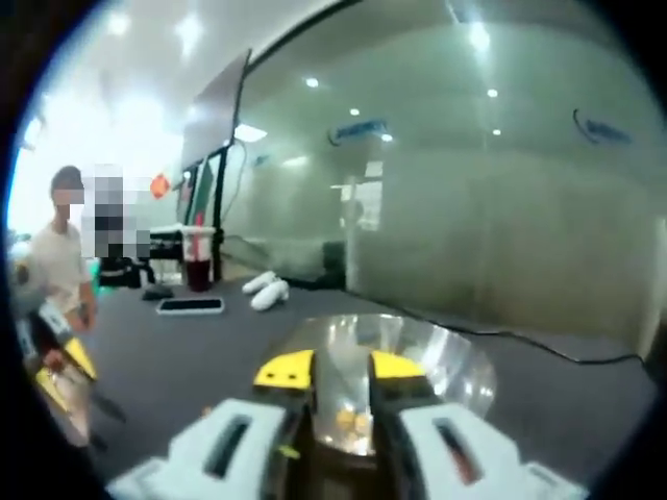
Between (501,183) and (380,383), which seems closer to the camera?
(380,383)

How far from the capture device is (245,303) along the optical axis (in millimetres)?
490

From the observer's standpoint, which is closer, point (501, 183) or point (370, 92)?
point (501, 183)

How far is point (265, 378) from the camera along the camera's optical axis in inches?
2.95

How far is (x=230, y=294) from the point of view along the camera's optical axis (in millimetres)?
540

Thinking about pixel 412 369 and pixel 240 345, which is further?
pixel 240 345

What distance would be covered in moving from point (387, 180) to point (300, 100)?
0.622 meters

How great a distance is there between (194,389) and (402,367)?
0.255 m

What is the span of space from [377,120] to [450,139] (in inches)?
9.61

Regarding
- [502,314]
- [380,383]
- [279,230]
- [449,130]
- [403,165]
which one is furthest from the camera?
[279,230]

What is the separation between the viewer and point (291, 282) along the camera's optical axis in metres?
0.687

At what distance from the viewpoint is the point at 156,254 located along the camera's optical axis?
4.058 feet

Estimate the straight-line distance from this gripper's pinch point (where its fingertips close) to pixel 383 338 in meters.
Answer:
0.116

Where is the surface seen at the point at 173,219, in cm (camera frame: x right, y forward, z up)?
(-286.7, 287.1, 55.9)

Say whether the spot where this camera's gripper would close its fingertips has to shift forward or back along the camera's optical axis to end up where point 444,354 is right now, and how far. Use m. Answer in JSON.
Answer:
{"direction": "forward", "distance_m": 0.067}

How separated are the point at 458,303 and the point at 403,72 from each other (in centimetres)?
70.7

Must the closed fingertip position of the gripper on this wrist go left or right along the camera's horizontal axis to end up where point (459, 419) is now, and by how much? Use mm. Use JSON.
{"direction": "right", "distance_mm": 25}

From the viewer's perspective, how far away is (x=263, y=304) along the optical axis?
460 millimetres

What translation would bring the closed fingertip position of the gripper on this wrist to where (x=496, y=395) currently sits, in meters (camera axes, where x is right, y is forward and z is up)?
(0.192, 0.060, -0.134)

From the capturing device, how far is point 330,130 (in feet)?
2.345

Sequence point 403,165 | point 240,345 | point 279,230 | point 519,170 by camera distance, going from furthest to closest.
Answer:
point 279,230, point 403,165, point 519,170, point 240,345

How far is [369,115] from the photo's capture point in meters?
0.605

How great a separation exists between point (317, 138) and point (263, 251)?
0.608 metres

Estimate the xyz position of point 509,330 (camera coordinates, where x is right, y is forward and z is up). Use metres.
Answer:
(0.353, 0.343, -0.167)

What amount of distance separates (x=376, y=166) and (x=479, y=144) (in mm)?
309

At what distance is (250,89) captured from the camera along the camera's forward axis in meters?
1.135

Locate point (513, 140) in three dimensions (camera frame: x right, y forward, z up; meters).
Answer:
(0.404, 0.349, 0.266)
